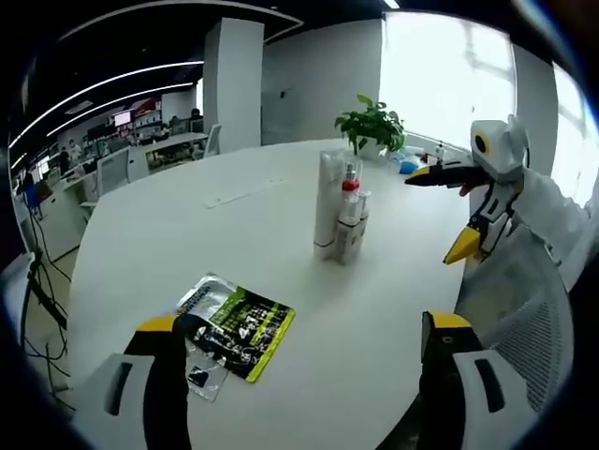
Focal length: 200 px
Input: Tell me the distance from the viewpoint to the spot at (296, 131). I need it in centimetres. No need to be exact. Reply in plain English.
Output: Judging by eye, the spot at (296, 131) is 314 centimetres from the camera.
Input: The spot at (296, 131) is how far from the spot at (172, 326)? I need it in centimetres. No need to be exact. Reply in plain English.
Output: The estimated distance from the spot at (296, 131) to the spot at (172, 326) is 349 centimetres.
Input: Compute the norm of the vector from the spot at (140, 202) to the spot at (301, 266). I need it in centimetres. No need to be exact. Reply in plain English.
Output: The real-world distance between the spot at (140, 202) and the spot at (301, 266) is approximately 60 centimetres.
Input: I'd like the distance from the camera to the spot at (140, 202). I need it in centimetres. No need to be exact. Reply in plain English.
Output: Measured from the camera, the spot at (140, 202) is 51 centimetres away.
